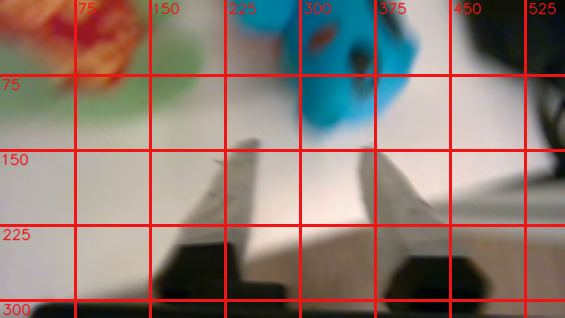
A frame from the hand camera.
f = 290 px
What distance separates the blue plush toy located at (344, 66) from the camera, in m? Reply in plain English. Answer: I'd estimate 0.182 m.
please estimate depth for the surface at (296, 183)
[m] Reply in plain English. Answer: That's 0.236 m.
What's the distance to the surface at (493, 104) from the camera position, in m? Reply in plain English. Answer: 0.335 m from the camera.
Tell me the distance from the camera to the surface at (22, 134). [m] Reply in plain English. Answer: Roughly 0.180 m from the viewpoint.
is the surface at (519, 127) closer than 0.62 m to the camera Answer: yep
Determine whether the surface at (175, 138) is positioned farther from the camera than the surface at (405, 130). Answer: nope
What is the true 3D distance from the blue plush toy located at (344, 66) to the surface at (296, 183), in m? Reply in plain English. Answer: ~0.099 m
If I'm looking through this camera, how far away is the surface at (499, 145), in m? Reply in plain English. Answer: It's about 0.327 m away.
